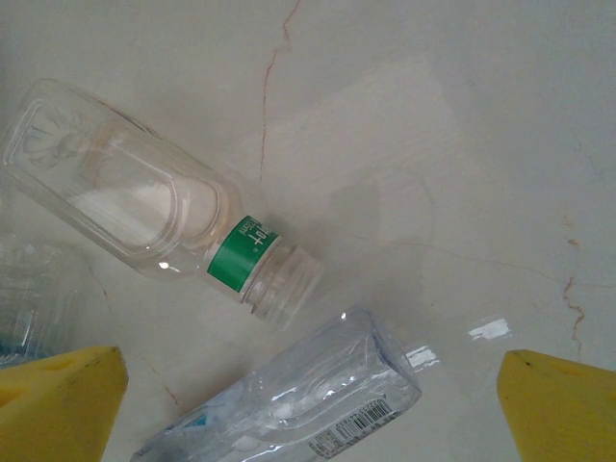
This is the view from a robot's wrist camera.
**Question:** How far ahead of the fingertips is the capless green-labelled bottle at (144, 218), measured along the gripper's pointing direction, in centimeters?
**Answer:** Estimated 8.6 cm.

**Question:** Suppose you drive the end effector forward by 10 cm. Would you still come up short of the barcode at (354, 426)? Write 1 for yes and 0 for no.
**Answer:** 0

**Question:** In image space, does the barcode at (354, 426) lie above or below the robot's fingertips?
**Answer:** In the camera image, the barcode at (354, 426) is below the robot's fingertips.

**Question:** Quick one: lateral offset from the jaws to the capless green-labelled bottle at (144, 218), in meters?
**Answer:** I'd say 0.075 m left.

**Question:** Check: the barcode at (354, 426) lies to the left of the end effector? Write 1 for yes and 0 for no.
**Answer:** 0

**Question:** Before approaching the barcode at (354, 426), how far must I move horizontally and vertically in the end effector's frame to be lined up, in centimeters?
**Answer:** It's 2.0 cm right and 8.2 cm down in the gripper's frame.

